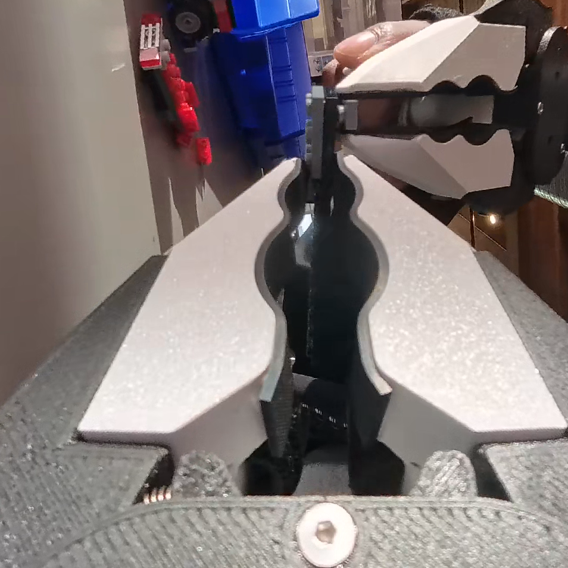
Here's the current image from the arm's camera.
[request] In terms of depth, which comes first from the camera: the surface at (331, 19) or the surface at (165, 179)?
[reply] The surface at (165, 179).
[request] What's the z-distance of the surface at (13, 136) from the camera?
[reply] 107 millimetres.
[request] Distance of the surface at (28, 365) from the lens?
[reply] 108 millimetres.
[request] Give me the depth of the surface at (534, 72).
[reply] 188 millimetres.
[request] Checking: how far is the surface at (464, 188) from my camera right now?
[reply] 171 millimetres.
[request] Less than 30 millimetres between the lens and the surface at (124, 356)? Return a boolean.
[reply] False
